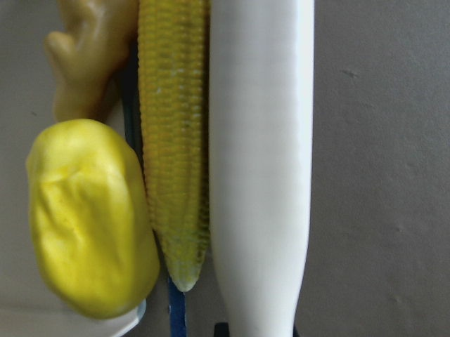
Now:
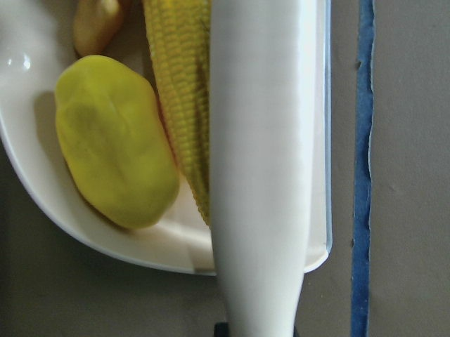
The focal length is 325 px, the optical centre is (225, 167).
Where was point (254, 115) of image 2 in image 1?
moved
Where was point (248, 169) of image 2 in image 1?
moved
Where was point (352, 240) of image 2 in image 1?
[168, 305]
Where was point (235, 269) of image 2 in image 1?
moved
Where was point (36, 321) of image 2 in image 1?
out of view
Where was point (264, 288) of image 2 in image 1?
moved
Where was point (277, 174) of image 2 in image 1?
moved
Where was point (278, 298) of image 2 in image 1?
moved
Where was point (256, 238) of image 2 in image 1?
moved
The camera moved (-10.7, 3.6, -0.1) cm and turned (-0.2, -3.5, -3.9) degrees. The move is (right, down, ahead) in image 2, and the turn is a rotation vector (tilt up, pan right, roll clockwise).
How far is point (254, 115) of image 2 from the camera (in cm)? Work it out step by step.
Same point in image 1: it moved, so can't triangulate
Depth ≈ 10.1 cm
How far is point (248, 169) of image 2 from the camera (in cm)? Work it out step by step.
Same point in image 1: it moved, so can't triangulate
Depth ≈ 10.1 cm
